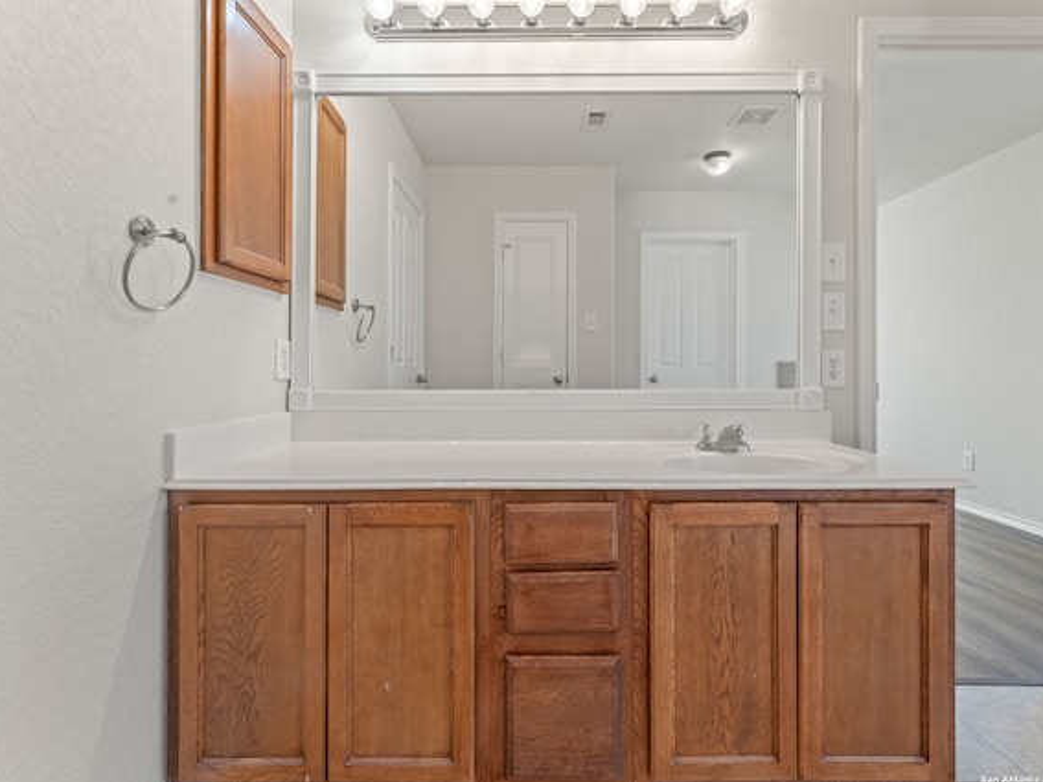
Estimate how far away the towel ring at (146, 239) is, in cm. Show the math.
Endpoints: (147, 216), (147, 313)
Actual size: about 17.9 cm
Size in the image = 313 - 216 = 97 px
Focal length: about 650 px
Distance from the camera = focal length * actual size / size in the image = 650 * 17.9 / 97 = 119.9 cm
